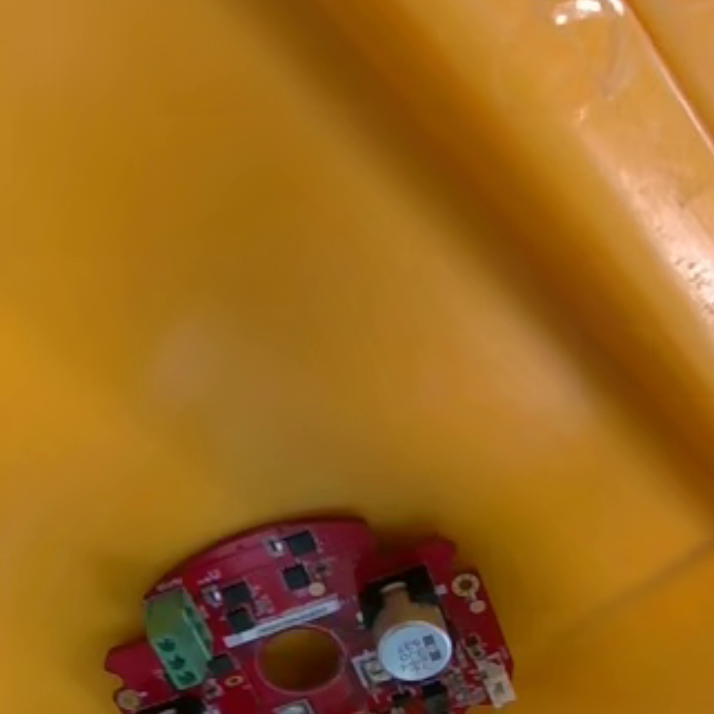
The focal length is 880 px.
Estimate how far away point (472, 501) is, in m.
0.193
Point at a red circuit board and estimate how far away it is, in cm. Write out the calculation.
Location: (248, 592)
Endpoints: (205, 706), (491, 610)
Span in the image = √((491 − 205)² + (706 − 610)²) = 302 px
Physical span ≈ 7.1 cm
Distance = focal length × physical span ÷ span in the image = 880 × 7.1 ÷ 302 = 20.7 cm
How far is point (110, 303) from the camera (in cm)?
16.2
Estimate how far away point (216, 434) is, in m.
0.179
